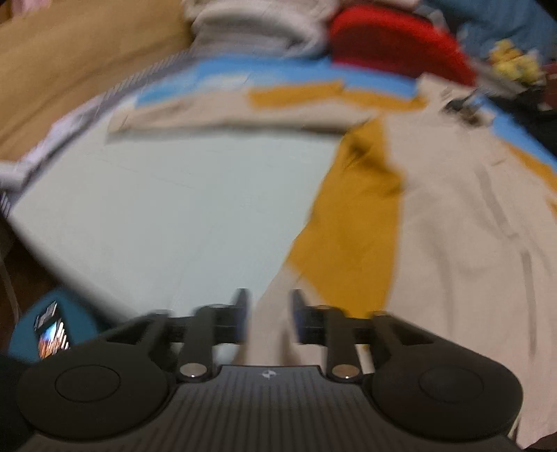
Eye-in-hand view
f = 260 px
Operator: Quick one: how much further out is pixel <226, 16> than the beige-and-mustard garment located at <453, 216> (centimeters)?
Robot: About 43.9 centimetres
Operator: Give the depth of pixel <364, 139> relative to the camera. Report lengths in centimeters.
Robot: About 36.6 centimetres
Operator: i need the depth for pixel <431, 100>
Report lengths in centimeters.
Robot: About 49.9 centimetres
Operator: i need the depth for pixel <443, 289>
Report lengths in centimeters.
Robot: About 22.9 centimetres
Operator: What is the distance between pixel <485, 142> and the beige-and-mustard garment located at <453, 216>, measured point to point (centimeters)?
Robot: About 34.3 centimetres
